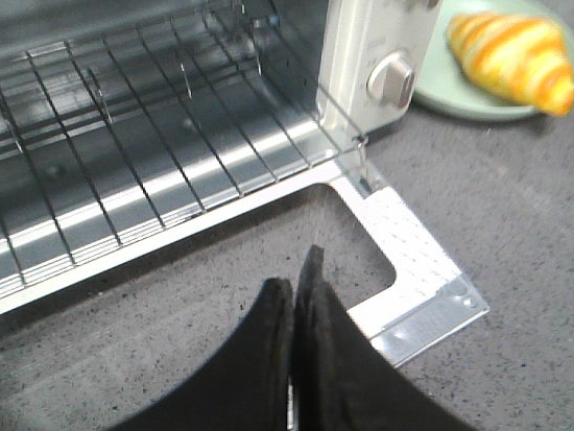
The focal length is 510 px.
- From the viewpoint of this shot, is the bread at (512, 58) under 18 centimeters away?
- No
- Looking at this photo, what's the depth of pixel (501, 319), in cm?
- Somewhere near 32.7 centimeters.
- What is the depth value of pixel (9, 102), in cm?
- Approximately 39.3 centimeters.
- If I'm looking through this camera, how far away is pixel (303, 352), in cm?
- I'd estimate 10.1 centimeters.
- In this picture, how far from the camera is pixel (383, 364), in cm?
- Roughly 8.3 centimeters.
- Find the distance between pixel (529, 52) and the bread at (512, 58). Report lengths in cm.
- Approximately 1.3 centimeters.
